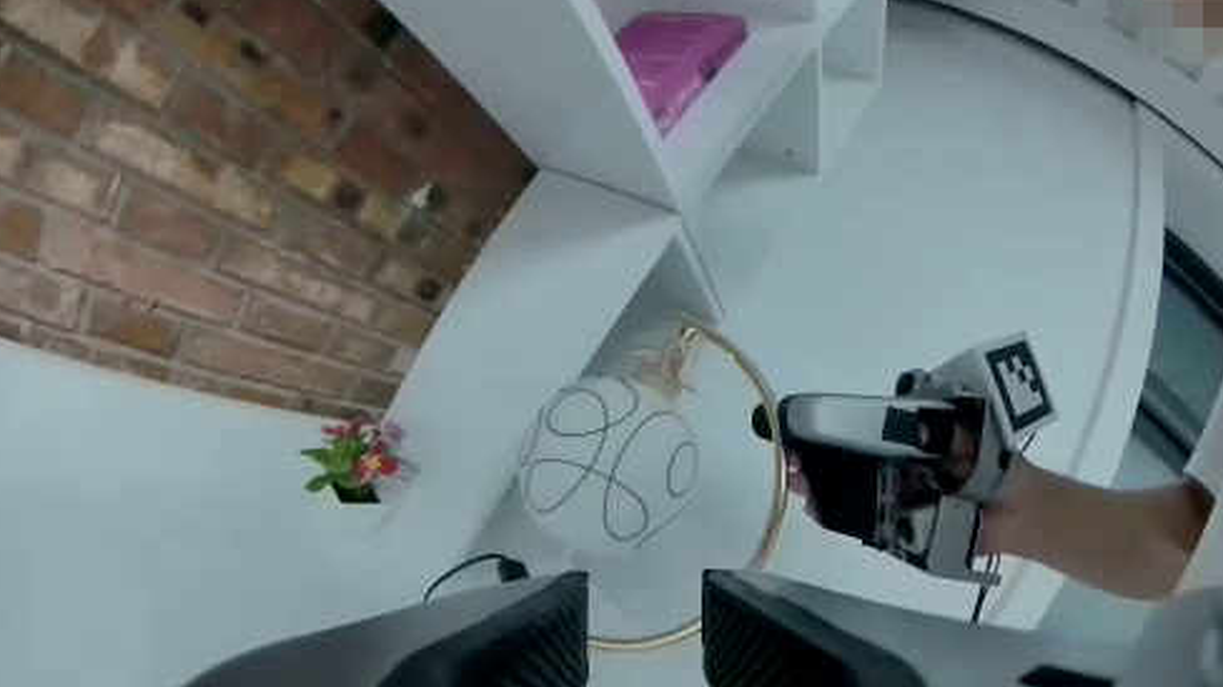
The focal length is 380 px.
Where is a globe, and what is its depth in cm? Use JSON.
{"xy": [612, 465], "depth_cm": 22.1}
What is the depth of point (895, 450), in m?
0.18
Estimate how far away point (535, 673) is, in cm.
8.2
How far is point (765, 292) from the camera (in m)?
0.79
